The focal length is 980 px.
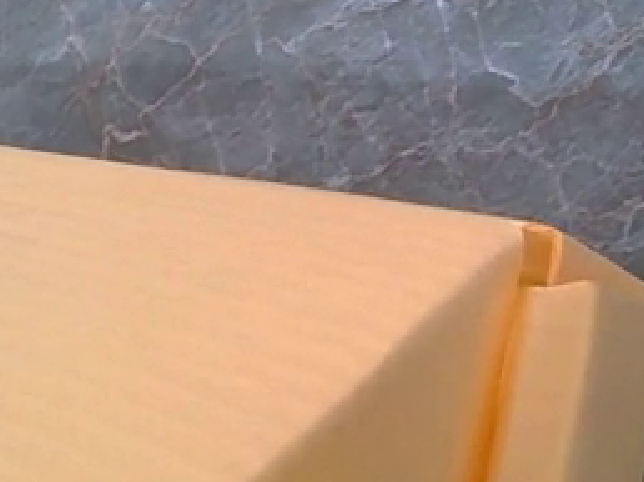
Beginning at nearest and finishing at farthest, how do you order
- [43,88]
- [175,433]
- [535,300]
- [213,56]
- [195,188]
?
[175,433]
[535,300]
[195,188]
[213,56]
[43,88]

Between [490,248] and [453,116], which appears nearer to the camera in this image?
[490,248]

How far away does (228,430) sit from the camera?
0.091 metres

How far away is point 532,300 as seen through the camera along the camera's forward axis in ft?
0.370

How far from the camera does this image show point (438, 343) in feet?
0.334

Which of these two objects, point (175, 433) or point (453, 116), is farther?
point (453, 116)

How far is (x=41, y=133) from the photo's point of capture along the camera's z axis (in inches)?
9.42

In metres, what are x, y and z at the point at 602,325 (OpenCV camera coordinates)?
(0.033, 0.010, 0.113)

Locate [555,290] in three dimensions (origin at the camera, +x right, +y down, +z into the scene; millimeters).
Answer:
(27, 6, 112)

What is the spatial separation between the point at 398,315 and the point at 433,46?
0.080m

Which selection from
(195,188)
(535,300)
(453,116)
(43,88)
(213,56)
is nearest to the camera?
(535,300)

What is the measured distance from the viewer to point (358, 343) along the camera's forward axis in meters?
0.099

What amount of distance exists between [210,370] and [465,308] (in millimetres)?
28

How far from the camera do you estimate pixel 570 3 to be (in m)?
0.154

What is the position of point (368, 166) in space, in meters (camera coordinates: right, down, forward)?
(0.009, -0.013, 0.175)

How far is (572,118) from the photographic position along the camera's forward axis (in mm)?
151

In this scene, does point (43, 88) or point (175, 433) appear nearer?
point (175, 433)

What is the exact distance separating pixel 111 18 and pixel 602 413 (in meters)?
0.156

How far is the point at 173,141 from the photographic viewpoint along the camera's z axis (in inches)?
8.24

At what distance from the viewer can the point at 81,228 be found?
0.454 ft

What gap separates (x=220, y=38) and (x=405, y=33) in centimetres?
4.7

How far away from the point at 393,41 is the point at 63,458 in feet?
0.350

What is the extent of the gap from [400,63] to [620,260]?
56 mm
